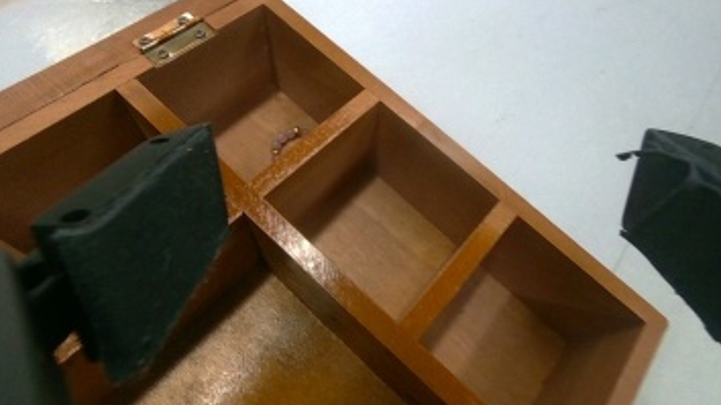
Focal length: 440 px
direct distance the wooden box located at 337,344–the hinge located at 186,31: 13.0 centimetres.
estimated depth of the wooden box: 16.8 centimetres.
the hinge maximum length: 2.4 centimetres.
